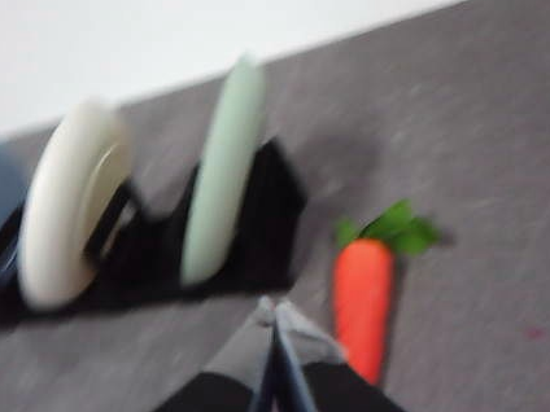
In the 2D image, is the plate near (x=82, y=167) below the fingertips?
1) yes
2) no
2)
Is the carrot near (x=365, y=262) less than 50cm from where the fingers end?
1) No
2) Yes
2)
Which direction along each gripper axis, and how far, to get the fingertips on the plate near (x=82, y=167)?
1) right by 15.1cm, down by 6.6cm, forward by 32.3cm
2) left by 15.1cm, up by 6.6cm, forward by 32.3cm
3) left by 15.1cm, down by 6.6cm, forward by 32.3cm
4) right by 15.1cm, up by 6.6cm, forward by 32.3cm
3)
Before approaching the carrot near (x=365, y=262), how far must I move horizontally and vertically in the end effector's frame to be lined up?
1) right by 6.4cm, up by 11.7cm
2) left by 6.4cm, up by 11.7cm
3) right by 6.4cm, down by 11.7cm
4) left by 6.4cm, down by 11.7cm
3)
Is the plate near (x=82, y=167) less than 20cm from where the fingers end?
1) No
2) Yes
1)
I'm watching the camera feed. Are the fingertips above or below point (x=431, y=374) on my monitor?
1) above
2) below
1)
